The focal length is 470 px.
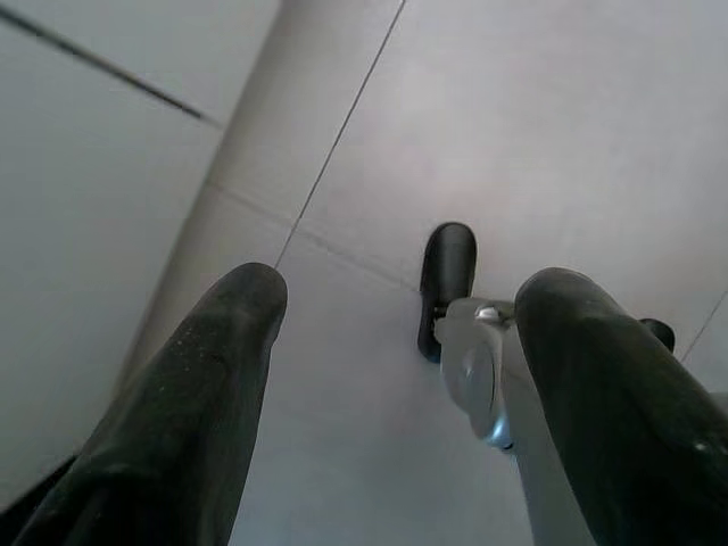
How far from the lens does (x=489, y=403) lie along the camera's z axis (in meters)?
0.317

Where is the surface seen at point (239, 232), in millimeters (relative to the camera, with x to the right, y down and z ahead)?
(-183, -56, 661)

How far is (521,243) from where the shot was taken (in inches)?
24.92

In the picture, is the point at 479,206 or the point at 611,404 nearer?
the point at 611,404

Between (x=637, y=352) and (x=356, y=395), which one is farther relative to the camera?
(x=356, y=395)

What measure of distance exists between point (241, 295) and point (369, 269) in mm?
566

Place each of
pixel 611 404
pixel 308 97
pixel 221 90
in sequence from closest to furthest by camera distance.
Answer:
pixel 611 404 < pixel 221 90 < pixel 308 97

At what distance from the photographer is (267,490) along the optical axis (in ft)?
2.394

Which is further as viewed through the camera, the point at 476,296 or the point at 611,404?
the point at 476,296

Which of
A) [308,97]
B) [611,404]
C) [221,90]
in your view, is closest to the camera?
[611,404]

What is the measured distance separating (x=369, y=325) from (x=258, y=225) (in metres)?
0.212

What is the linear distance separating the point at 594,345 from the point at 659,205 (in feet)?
2.144

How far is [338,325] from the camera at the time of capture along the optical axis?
26.45 inches

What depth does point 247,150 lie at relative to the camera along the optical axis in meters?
0.639

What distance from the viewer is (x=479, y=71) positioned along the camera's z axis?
1.978 ft

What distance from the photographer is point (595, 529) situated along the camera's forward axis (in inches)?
2.71

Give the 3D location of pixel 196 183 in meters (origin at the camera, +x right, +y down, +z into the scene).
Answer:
(-0.211, -0.108, 0.568)

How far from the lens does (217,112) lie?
0.528 meters

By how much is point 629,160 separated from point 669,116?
0.239ft

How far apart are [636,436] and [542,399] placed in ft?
0.090

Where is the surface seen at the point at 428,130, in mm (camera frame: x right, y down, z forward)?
(80, -189, 619)

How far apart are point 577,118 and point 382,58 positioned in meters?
0.267

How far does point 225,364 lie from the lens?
67 mm
